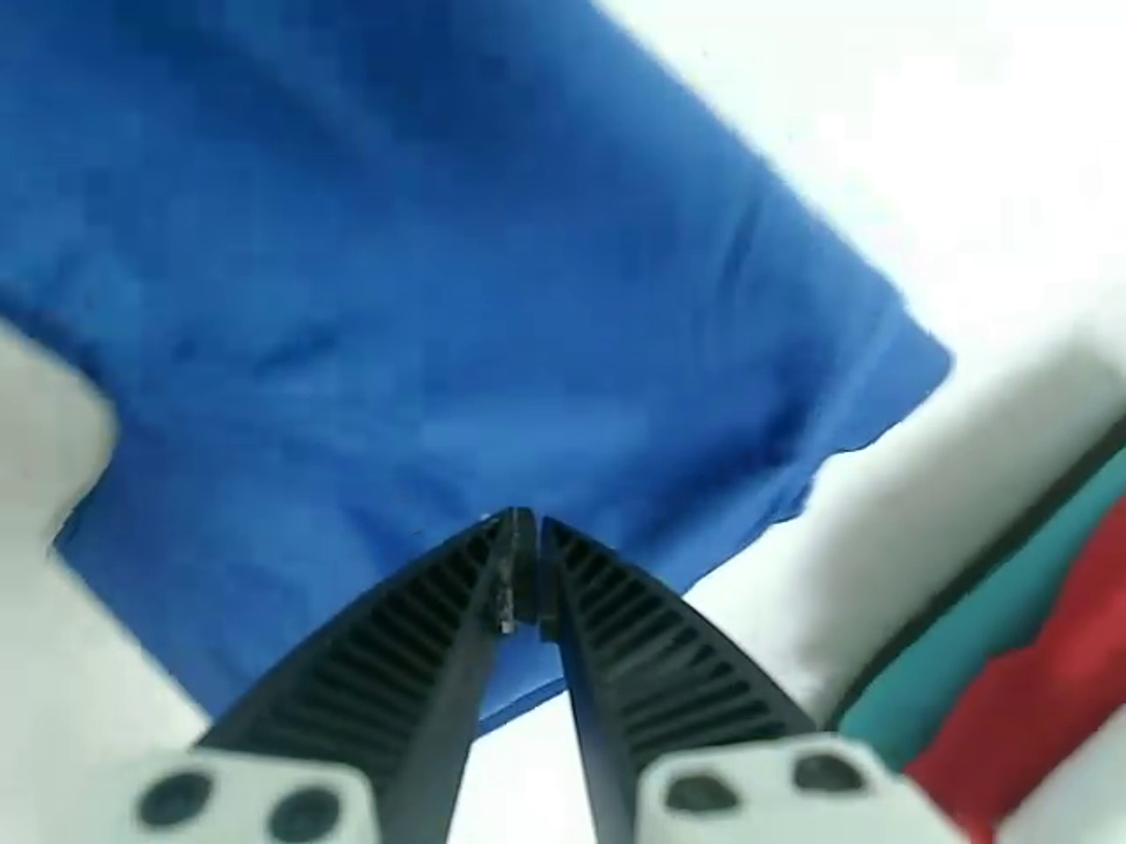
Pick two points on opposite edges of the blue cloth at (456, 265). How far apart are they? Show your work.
Physical span: about 17.9 cm
Opposite edges: (78, 366), (780, 179)
Span in pixels = sqrt((780 - 78)^2 + (366 - 179)^2) = 726 px
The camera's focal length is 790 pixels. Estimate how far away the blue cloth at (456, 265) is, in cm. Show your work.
Distance from the camera = focal length * physical span / span in pixels = 790 * 17.9 / 726 = 19.5 cm
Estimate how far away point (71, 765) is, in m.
0.219
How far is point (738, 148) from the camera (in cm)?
19.3
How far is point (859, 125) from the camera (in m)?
0.194
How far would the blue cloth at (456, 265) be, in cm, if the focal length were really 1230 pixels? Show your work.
Distance from the camera = focal length * physical span / span in pixels = 1230 * 17.9 / 726 = 30.3 cm
